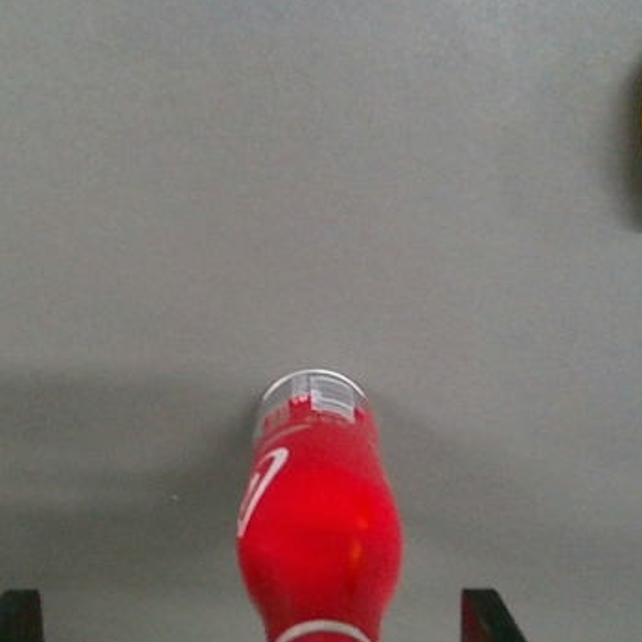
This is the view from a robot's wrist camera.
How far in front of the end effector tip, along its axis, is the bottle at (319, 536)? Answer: 3.0 cm
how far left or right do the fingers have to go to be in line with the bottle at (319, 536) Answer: Right 1.8 cm
